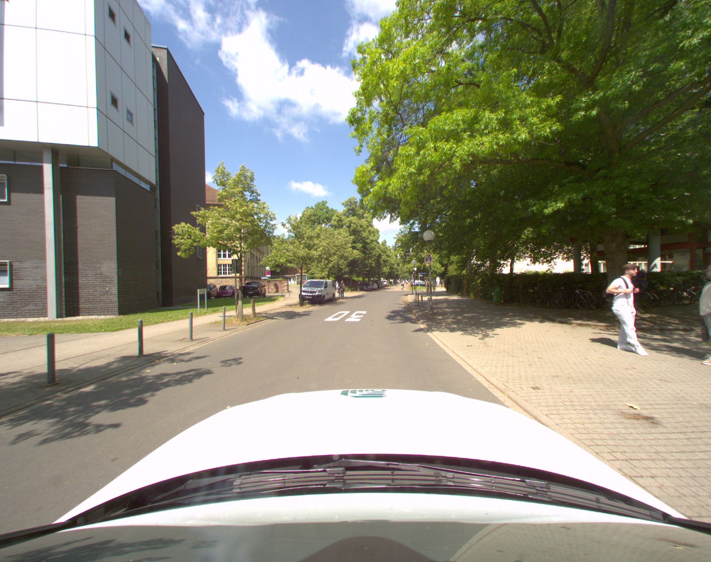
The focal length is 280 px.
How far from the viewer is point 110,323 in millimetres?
10913

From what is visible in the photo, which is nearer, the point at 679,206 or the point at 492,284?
the point at 679,206

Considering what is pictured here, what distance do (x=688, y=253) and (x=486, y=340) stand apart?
27.2m

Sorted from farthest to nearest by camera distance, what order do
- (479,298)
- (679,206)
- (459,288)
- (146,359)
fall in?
1. (459,288)
2. (479,298)
3. (679,206)
4. (146,359)

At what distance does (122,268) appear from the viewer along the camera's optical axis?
14278 millimetres

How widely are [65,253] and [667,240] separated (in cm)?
4049

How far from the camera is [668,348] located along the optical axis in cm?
554

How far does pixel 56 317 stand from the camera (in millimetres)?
12720

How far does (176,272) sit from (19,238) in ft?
25.9

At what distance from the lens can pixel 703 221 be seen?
8579 millimetres

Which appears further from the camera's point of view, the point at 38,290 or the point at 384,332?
the point at 38,290

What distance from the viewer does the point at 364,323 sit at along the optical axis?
34.8 feet

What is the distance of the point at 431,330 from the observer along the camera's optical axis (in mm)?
8798

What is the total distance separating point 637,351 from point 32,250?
2189 centimetres

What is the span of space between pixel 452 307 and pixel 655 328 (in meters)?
8.29

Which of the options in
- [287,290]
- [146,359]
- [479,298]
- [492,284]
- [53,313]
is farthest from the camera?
[287,290]

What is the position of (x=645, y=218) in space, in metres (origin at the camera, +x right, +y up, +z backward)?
(9.58, 2.02, -9.12)

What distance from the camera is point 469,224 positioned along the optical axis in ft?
35.4

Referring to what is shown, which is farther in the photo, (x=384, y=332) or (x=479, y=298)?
(x=479, y=298)

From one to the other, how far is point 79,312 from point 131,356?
35.9ft

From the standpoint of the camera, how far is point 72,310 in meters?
13.4

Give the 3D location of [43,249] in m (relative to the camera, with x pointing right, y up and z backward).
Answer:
(-14.38, 1.42, -13.20)

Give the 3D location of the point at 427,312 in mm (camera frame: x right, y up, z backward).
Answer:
(3348, -1446, -12937)
